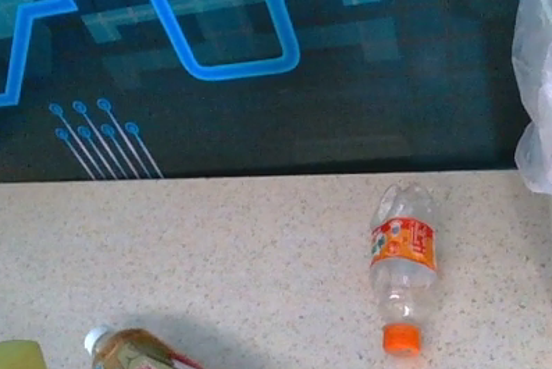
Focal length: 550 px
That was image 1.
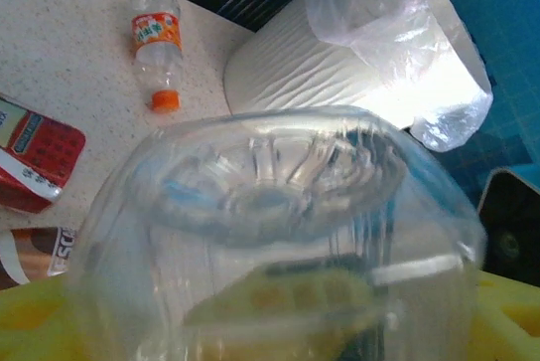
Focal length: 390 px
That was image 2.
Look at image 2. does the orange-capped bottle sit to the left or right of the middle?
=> left
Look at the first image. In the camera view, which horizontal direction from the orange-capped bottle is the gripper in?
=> left
